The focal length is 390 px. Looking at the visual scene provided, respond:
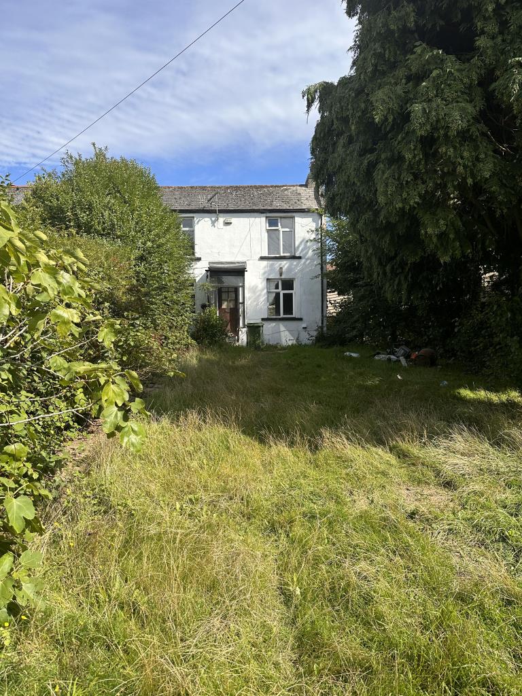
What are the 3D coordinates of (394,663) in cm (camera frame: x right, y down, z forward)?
(67, 159, 197)

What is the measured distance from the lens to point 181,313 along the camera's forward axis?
1049cm

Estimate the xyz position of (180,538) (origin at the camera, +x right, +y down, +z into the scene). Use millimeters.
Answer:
(-589, 1394, 2863)

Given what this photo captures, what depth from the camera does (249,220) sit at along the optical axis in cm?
1617

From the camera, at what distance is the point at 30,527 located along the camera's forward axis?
1853 millimetres

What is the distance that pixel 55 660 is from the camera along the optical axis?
6.65ft

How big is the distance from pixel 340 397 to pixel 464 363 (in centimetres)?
429

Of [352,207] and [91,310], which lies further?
[352,207]

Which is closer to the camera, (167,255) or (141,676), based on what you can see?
(141,676)

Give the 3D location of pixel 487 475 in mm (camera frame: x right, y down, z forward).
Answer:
(2123, 1194, 3668)

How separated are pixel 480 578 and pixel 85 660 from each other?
7.60ft

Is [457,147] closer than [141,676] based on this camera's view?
No

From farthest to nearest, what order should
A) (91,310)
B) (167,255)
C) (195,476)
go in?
(167,255) > (195,476) > (91,310)

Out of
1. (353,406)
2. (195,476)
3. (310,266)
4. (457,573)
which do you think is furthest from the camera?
(310,266)

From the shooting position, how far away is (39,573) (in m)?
2.57

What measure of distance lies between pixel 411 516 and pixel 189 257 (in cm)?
1160

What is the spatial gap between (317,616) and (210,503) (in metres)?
1.40

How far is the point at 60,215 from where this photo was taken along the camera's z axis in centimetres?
1009

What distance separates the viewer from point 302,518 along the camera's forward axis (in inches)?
125

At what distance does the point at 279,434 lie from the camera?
16.2ft

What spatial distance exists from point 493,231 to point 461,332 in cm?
361

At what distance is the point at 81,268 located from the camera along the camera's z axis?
1.93 meters

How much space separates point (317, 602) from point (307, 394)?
4432 mm
